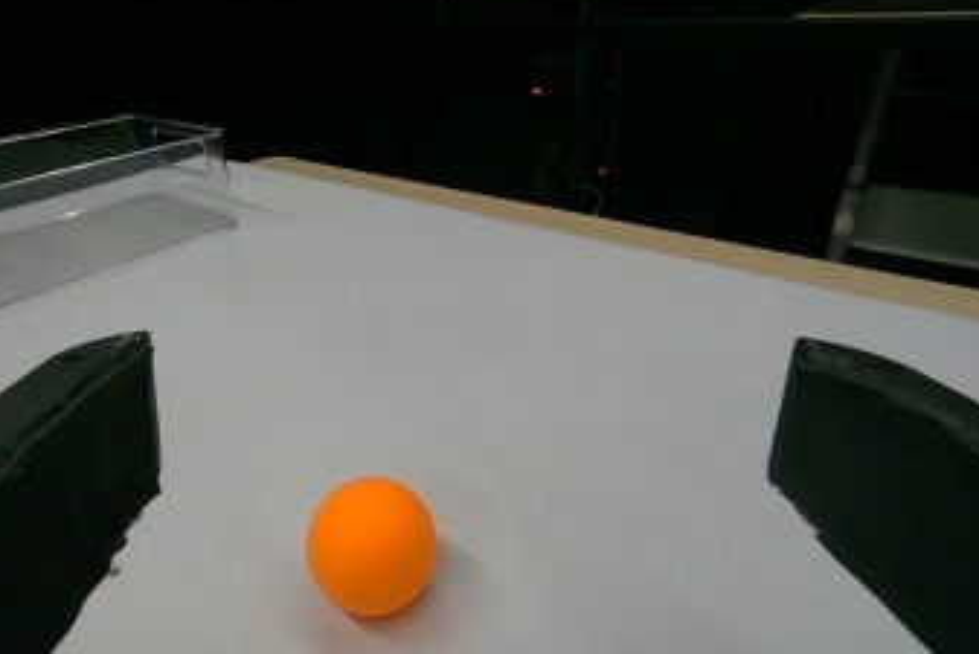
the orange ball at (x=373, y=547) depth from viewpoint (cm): 17.7
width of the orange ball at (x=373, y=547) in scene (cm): 3.8
